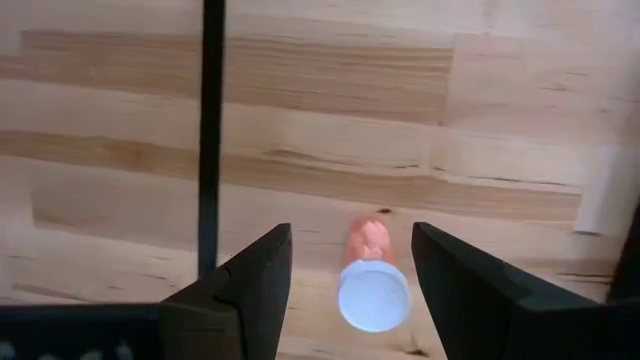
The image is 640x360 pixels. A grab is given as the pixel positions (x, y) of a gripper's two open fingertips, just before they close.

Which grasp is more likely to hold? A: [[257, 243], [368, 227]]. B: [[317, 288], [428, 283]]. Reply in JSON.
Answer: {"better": "B", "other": "finger_hits_object"}

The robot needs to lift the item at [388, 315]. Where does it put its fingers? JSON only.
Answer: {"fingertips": [[316, 267], [425, 257]]}

